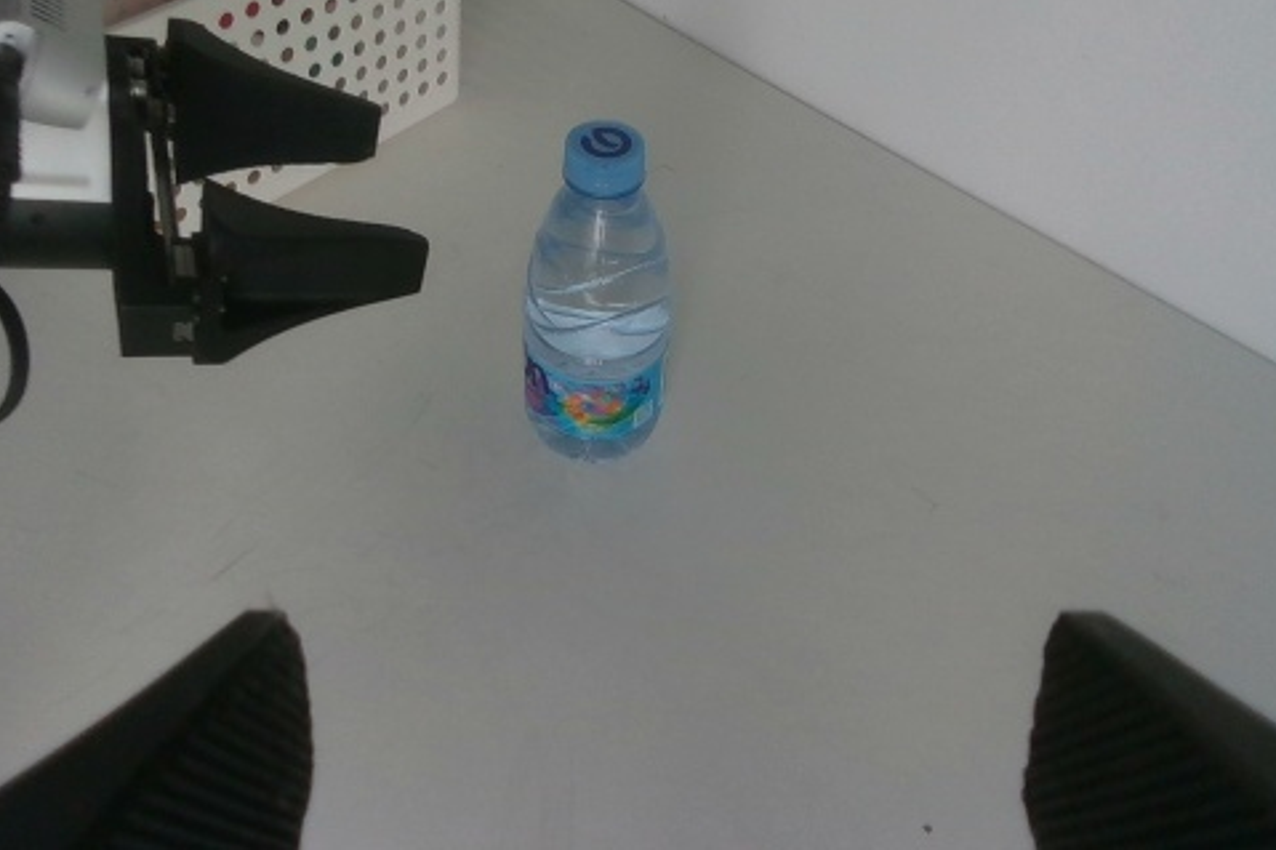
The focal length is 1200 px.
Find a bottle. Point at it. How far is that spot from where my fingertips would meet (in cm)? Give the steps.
Where the fingertips would meet: at (669, 701), depth ≈ 11.9 cm
Bottle: at (600, 294), depth ≈ 47.0 cm
Ahead = object depth − fingertip depth = 47.0 − 11.9 = 35.1 cm
Right of the fingertips ≈ -0.5 cm
Down from the fingertips ≈ -6.4 cm
Straight-line distance = √(ahead² + right² + down²) = √(35.1² + (-0.5)² + (-6.4)²) = 35.7 cm
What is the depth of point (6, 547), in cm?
50.9
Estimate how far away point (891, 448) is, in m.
0.576
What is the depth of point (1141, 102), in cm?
60.4
